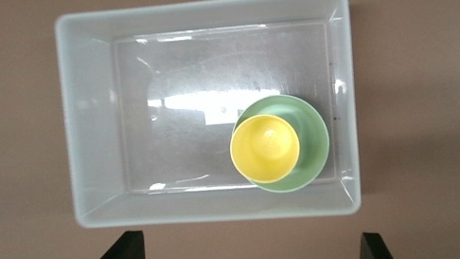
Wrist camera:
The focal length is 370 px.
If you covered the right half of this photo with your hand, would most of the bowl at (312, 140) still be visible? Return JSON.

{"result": "no"}

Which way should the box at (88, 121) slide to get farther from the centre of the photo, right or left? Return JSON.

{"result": "left"}

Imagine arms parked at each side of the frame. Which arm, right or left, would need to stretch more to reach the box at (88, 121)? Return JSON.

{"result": "right"}

